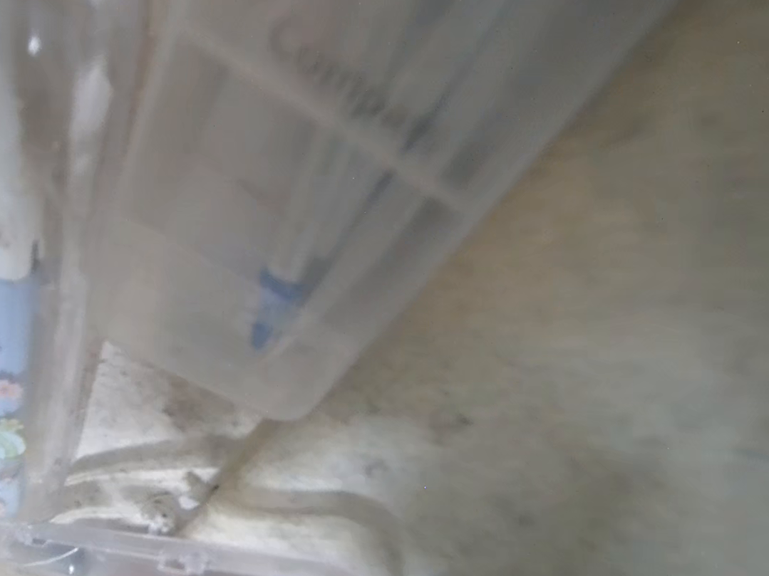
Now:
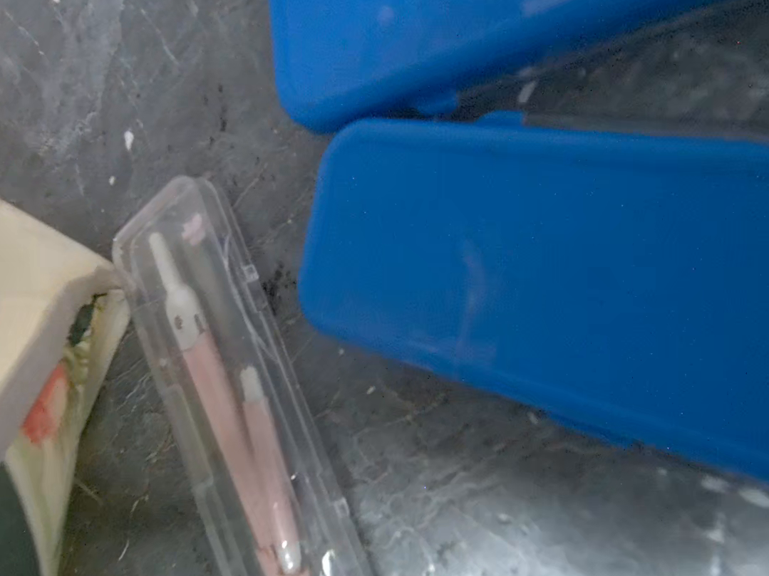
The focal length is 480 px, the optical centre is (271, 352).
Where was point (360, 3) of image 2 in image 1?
out of view
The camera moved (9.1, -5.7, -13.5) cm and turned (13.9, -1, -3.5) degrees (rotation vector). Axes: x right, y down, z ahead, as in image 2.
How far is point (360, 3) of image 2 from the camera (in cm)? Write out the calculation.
Same point in image 1: out of view, so can't triangulate
Estimated depth ≈ 10.8 cm
